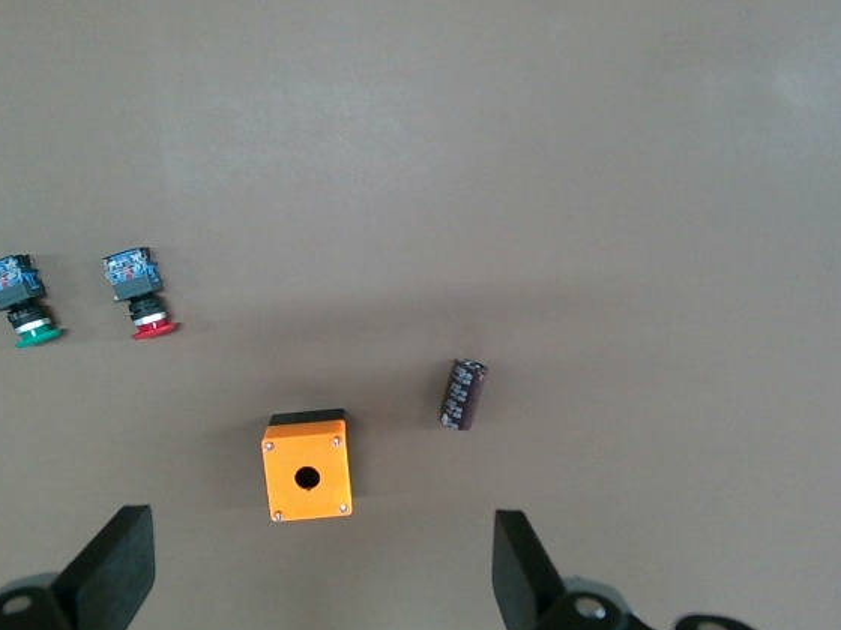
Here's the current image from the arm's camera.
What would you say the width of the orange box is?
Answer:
~7.1 centimeters
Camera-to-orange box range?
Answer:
~50.0 centimeters
